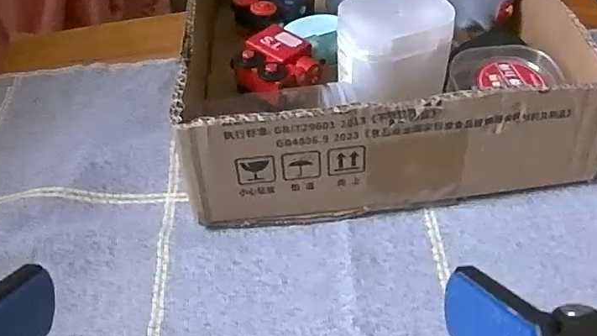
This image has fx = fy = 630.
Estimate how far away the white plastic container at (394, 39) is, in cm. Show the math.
Actual size ≈ 6.7 cm
Edges: (337, 43), (452, 43)
Apparent size = 452 - 337 = 115 px
Depth = focal length * actual size / apparent size = 630 * 6.7 / 115 = 36.7 cm
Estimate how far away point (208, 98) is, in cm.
42.3
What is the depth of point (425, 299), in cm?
30.9
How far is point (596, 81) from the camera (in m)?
0.332
